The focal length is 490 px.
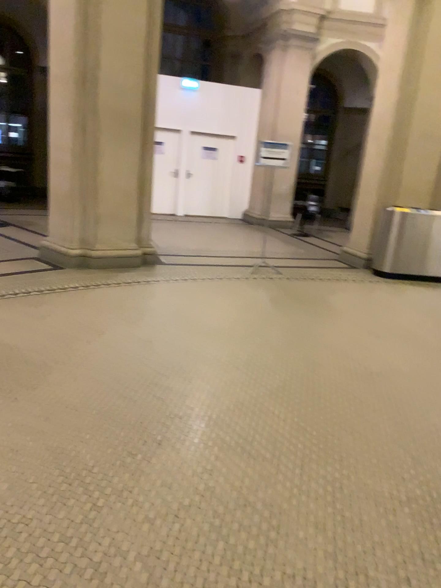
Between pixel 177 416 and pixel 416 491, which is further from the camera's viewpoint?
pixel 177 416

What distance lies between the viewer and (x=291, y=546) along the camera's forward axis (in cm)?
196

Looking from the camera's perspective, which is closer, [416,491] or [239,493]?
[239,493]

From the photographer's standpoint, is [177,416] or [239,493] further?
[177,416]

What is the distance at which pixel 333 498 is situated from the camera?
228 cm

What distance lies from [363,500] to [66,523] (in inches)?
52.5

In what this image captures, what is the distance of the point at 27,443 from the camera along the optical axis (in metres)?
2.45

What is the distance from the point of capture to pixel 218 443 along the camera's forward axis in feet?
8.58

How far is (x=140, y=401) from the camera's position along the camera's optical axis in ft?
9.71

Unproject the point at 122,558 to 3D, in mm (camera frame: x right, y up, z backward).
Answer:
(-370, -1023, -1833)

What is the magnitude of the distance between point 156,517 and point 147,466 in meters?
0.34

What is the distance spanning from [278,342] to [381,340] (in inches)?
41.8

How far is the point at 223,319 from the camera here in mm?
4613

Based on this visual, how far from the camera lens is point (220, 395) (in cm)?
315

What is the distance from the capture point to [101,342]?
12.4 feet

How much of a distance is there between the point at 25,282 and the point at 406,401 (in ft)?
12.1

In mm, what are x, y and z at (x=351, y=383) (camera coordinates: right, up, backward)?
(956, -696, -3516)

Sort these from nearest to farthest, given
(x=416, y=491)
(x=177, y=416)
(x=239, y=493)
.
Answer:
(x=239, y=493), (x=416, y=491), (x=177, y=416)

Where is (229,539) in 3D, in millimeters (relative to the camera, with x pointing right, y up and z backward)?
(41, -1023, -1967)

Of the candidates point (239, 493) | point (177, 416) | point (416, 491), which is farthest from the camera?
point (177, 416)

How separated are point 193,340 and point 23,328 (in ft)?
4.49

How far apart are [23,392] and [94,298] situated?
1890mm

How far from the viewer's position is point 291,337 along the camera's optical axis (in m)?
4.34
